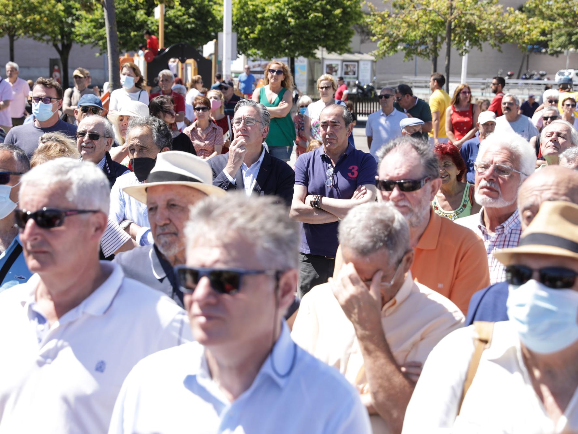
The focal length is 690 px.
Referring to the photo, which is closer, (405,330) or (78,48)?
(405,330)

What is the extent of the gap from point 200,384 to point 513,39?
93.2ft

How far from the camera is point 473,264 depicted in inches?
142

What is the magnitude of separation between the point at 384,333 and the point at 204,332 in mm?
1001

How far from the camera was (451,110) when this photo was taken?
11.6m

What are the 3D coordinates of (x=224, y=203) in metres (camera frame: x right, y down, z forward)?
(-0.20, -0.04, 2.15)

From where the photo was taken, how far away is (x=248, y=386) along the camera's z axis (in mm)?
2137

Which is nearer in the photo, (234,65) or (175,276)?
(175,276)

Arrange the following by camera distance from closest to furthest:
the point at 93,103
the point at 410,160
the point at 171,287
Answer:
the point at 171,287 → the point at 410,160 → the point at 93,103

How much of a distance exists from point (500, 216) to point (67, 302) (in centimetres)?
274

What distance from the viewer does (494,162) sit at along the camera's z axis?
4.39m

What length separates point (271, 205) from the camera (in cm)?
218

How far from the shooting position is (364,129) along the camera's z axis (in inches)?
1011

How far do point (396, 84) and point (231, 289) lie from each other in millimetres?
48023

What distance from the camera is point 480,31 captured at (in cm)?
2705

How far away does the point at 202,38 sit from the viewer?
3934 cm

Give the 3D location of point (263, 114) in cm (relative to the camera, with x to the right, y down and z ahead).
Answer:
(-22, -90, 605)

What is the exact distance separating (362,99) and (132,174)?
916 inches

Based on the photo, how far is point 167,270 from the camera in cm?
337

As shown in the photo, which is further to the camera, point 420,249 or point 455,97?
point 455,97

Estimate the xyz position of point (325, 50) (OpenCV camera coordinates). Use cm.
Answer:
(250, -1143, 4763)

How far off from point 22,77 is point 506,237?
49.1m

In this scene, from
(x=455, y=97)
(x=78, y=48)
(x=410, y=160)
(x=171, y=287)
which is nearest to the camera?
(x=171, y=287)
